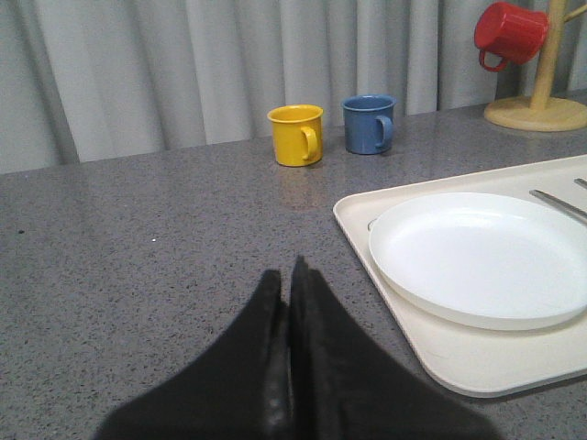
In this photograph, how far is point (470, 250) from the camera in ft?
1.340

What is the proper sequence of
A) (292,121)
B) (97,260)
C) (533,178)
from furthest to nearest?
(292,121)
(533,178)
(97,260)

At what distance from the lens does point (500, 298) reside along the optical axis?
34.8cm

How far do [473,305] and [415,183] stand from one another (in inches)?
9.01

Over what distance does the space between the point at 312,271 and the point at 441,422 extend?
63 mm

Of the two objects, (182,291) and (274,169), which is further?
(274,169)

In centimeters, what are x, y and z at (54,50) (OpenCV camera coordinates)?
(-33.8, -21.0, 64.1)

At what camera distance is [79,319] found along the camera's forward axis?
0.374m

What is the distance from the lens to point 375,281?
0.366m

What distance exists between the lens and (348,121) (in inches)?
25.38

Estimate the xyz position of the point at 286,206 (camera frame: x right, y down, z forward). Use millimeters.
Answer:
(-9, 8, 525)

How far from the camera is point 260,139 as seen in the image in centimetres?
75.0

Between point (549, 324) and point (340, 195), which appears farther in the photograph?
point (340, 195)

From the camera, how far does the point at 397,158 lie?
625 millimetres

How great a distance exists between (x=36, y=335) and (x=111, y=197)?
10.11 inches

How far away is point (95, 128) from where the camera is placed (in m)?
0.700

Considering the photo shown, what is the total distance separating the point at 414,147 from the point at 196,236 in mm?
352

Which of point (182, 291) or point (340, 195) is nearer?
point (182, 291)

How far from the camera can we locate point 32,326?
0.371 metres

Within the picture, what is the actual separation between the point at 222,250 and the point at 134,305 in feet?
0.326

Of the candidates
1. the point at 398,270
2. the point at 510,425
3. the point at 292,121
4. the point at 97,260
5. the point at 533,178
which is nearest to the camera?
the point at 510,425

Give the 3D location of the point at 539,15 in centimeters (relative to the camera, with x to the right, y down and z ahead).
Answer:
(34.1, -25.6, 62.9)

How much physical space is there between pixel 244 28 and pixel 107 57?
206 millimetres
